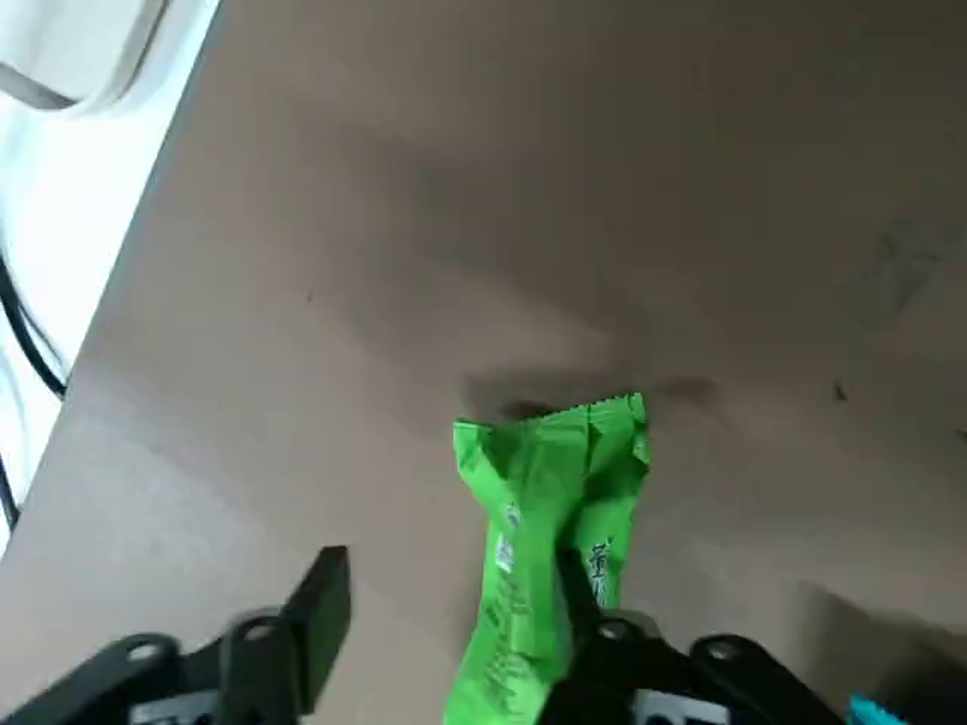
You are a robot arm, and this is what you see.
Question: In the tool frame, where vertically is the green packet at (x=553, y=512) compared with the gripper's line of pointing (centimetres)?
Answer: up by 1.5

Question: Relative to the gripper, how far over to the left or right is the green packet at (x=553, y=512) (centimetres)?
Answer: right by 2.7

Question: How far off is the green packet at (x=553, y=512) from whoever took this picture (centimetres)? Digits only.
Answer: 15.6

